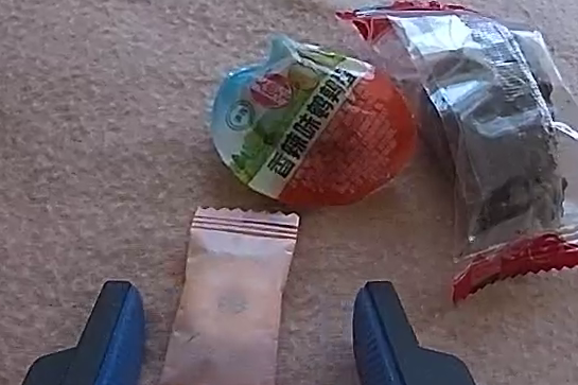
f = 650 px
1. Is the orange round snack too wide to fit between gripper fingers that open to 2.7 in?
no
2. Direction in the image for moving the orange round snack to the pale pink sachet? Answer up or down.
down
